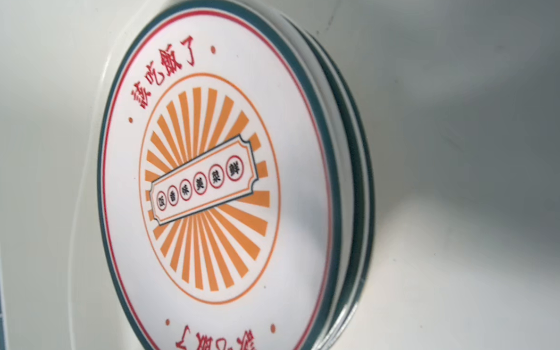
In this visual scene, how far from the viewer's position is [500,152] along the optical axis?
113mm

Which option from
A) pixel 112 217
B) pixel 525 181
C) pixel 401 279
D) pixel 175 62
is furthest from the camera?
pixel 112 217

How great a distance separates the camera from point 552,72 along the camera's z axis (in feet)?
0.351

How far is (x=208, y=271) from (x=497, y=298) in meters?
0.111

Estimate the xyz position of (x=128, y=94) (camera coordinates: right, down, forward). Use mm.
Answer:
(-87, -43, 173)

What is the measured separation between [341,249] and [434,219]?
0.039 meters

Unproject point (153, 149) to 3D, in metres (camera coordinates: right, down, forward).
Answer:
(-0.072, -0.013, 0.172)

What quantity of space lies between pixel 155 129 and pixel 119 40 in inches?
3.27

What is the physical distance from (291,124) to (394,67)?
0.151ft

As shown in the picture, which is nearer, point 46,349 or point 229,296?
point 229,296

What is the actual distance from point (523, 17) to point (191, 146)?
5.02 inches

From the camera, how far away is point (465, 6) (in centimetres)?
11.7

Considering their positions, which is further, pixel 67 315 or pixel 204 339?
pixel 67 315

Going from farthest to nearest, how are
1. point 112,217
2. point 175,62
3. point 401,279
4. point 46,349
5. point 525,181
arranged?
point 46,349 > point 112,217 > point 175,62 > point 401,279 > point 525,181

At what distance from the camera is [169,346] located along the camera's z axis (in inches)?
6.50

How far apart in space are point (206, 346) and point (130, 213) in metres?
0.088

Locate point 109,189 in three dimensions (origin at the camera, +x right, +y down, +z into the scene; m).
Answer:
(-0.110, 0.009, 0.190)

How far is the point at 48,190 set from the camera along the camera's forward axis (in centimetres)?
21.7

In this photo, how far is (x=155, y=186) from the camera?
17.3 cm

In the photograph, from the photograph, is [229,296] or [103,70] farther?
[103,70]

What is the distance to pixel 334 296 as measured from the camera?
0.108 m

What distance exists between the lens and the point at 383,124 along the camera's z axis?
137 millimetres

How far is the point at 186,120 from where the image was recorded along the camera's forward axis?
156 millimetres
